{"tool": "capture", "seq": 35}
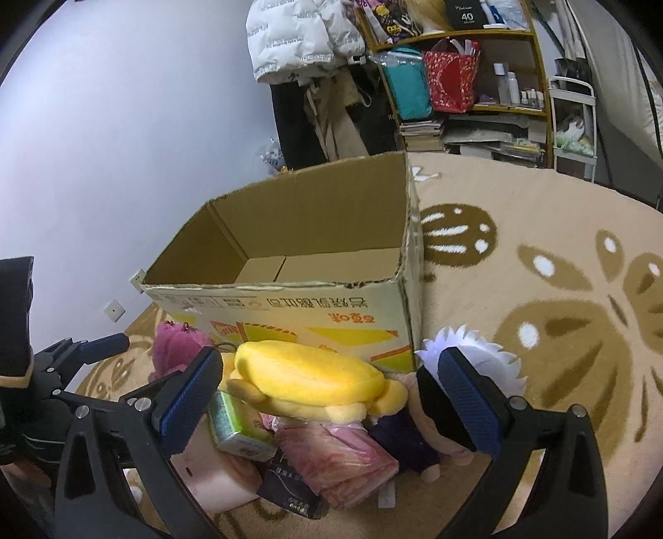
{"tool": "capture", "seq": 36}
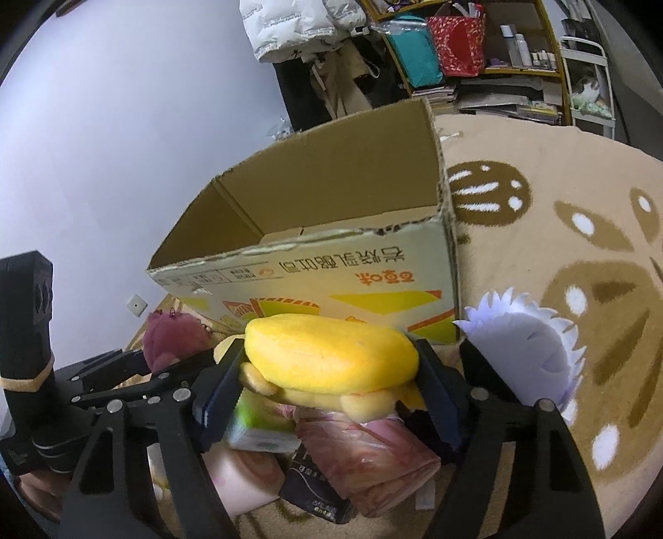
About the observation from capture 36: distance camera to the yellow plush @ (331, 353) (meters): 0.09
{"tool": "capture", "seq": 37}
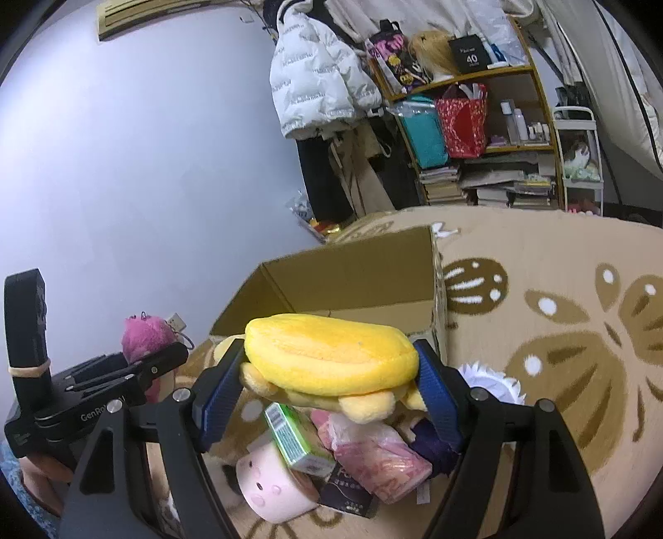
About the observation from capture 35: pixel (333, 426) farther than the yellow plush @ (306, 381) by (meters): 0.02
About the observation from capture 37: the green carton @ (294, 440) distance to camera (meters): 0.18
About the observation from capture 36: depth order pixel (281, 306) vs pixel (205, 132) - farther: pixel (205, 132)
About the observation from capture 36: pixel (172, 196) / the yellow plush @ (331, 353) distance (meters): 1.17
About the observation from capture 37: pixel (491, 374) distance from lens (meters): 0.16
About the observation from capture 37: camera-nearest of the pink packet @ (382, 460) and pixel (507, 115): pink packet @ (382, 460)
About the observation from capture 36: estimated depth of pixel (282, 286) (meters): 0.13
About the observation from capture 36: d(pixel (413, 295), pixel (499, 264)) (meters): 0.11
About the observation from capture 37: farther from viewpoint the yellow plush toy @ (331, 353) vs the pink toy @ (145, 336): pink toy
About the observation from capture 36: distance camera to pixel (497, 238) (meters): 0.18
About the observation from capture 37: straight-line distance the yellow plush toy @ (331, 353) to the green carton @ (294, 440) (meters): 0.15
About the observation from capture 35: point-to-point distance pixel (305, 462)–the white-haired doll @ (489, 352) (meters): 0.12
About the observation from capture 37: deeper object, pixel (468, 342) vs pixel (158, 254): pixel (158, 254)
